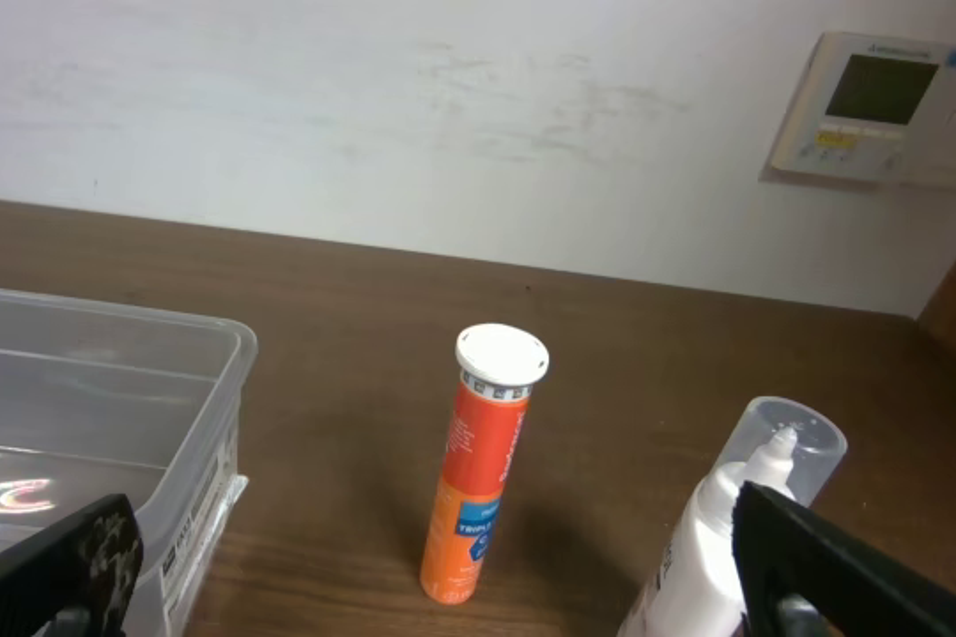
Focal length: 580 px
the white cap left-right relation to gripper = right
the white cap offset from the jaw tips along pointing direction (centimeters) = 10.7
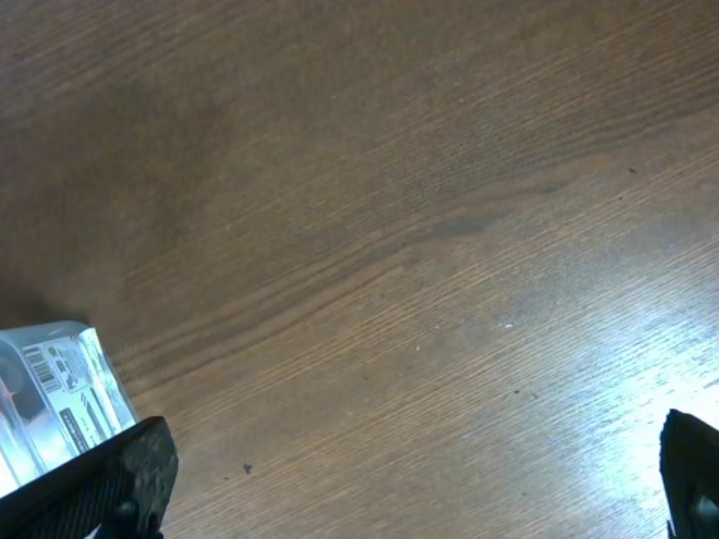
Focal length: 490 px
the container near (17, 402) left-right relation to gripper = left
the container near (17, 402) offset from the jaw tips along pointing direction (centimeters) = 8.1
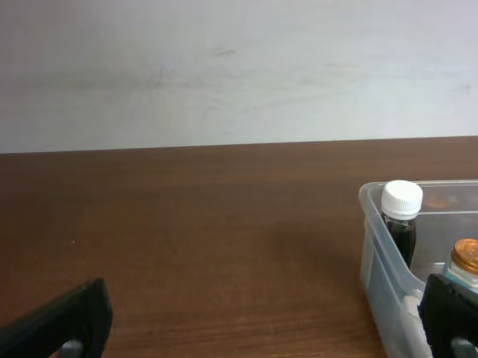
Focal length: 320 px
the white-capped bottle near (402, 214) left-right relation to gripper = right
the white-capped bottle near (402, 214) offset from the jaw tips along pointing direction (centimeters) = 14.4
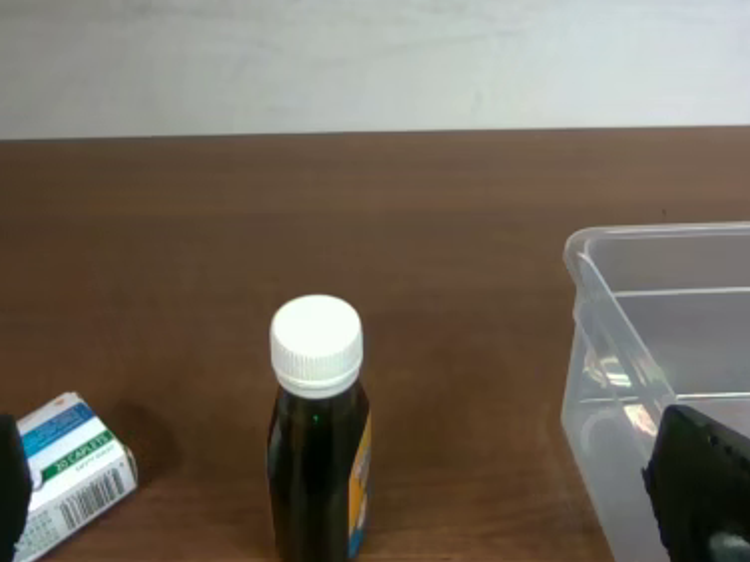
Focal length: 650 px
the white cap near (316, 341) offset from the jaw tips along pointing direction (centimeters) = 9.9
